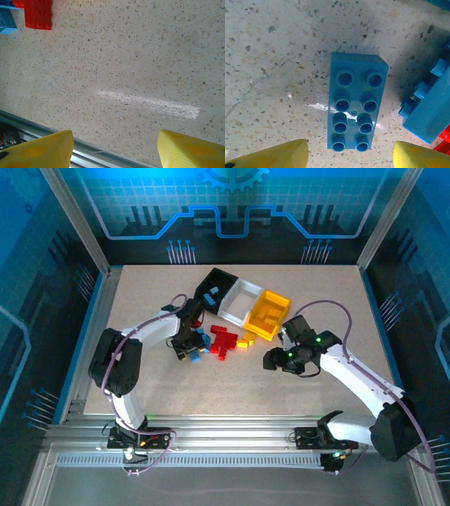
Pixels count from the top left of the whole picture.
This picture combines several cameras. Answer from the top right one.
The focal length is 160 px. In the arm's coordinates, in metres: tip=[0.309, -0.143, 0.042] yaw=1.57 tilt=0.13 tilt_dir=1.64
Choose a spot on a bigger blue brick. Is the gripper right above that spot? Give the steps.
Bigger blue brick: at (448, 104)
Where the gripper would land: (348, 135)
Offset right in the picture ≈ 0.052 m
Offset up in the picture ≈ 0.029 m
Picture right, in the arm's axes = (cos(yaw), sin(yaw)) = (cos(1.57), sin(1.57)) = (0.001, 1.000)
Picture up, in the arm's axes = (-sin(yaw), cos(yaw)) = (-1.000, 0.001)
Move = offset right × picture right + offset up × picture up = 0.052 × (0.001, 1.000) + 0.029 × (-1.000, 0.001) = (-0.029, 0.052) m
New position = tip + move = (0.309, -0.143) + (-0.029, 0.052) = (0.280, -0.091) m
Length of the move = √((-0.029)² + 0.052²) = 0.060 m
Lined up (within 0.02 m)? 0.060 ≥ 0.02, so no
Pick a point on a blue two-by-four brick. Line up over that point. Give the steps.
Blue two-by-four brick: at (354, 100)
Where the gripper would land: (348, 135)
Offset right in the picture ≈ 0.004 m
Offset up in the picture ≈ 0.027 m
Picture right, in the arm's axes = (cos(yaw), sin(yaw)) = (cos(1.57), sin(1.57)) = (0.001, 1.000)
Picture up, in the arm's axes = (-sin(yaw), cos(yaw)) = (-1.000, 0.001)
Move = offset right × picture right + offset up × picture up = 0.004 × (0.001, 1.000) + 0.027 × (-1.000, 0.001) = (-0.027, 0.004) m
New position = tip + move = (0.309, -0.143) + (-0.027, 0.004) = (0.282, -0.139) m
Length of the move = √((-0.027)² + 0.004²) = 0.027 m
Already lined up (within 0.02 m)? 0.027 ≥ 0.02, so no
